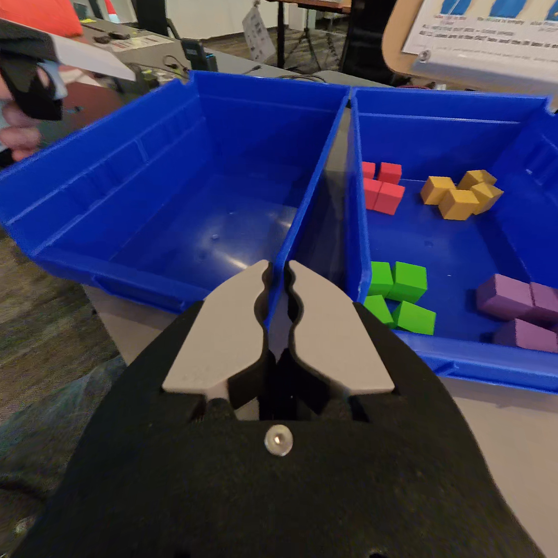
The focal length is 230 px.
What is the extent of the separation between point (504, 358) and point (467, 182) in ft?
0.875

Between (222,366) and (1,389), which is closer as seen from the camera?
(222,366)

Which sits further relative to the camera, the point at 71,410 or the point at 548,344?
the point at 71,410

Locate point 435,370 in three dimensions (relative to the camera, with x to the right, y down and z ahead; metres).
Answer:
(0.097, 0.057, 0.145)

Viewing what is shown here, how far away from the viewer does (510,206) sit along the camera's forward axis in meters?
0.267

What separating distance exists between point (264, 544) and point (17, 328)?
4.746 ft

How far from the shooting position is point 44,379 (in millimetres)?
859

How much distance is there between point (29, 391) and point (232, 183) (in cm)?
110.5

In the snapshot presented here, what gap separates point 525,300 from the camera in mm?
188

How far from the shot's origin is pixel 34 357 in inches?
35.61

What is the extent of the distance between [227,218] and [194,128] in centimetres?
14.9

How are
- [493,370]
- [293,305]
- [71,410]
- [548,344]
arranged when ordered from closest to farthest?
[293,305]
[493,370]
[548,344]
[71,410]

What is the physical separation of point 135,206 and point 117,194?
2.3 cm

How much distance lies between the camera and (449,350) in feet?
0.432

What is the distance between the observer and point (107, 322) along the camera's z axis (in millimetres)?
208

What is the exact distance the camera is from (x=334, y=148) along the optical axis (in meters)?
0.390

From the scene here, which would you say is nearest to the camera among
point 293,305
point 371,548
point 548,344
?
point 371,548

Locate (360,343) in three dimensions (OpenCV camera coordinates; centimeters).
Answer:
(2.7, 2.1, 7.8)

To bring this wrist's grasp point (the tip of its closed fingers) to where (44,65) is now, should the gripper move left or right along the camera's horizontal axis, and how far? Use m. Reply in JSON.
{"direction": "left", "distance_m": 0.186}

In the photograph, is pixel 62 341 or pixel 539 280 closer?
pixel 539 280

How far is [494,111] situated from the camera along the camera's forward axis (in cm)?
26.4

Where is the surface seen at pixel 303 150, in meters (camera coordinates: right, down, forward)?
(0.035, -0.183, 0.335)

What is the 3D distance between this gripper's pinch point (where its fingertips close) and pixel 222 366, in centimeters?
8.4

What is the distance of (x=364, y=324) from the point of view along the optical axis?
8.5cm

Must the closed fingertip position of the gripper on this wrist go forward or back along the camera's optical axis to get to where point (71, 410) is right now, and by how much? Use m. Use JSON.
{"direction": "forward", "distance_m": 0.140}

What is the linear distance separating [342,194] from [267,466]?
0.322 m

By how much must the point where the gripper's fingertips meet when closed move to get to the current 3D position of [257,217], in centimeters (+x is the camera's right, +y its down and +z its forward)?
(-2.6, -6.7, 14.2)
